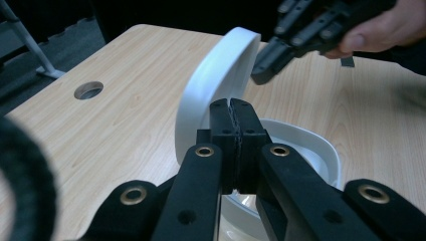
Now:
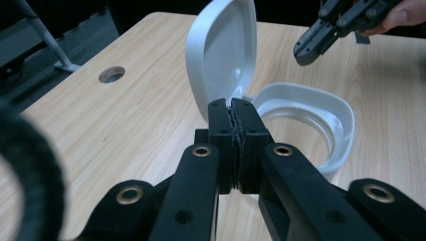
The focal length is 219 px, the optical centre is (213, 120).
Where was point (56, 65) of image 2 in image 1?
[38, 71]
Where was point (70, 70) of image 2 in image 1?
[53, 77]
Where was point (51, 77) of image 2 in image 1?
[32, 83]
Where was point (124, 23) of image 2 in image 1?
[111, 31]
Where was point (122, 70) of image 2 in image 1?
[100, 85]
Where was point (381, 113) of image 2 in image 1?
[366, 142]
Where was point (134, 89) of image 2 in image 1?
[111, 108]
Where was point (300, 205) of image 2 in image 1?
on the gripper
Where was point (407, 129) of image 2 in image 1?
[392, 159]
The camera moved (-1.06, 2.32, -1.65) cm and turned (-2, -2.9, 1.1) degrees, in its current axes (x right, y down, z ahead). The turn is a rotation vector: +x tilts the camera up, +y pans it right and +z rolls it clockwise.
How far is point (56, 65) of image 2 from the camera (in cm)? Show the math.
Match in image 1: (38, 71)
Lens distortion: small
With the camera's turn undone = (38, 71) rotated by (2, 2.9, -1.1) degrees = (53, 68)
Parallax in x = 53 − 56 = -3 px, too small to triangulate
Estimated depth ≈ 168.7 cm
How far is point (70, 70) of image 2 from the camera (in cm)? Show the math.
Match in image 1: (53, 77)
Lens distortion: small
With the camera's turn undone = (53, 77) rotated by (2, 2.9, -1.1) degrees = (68, 74)
Parallax in y = 74 − 70 = 4 px, too small to triangulate
Estimated depth ≈ 165.0 cm
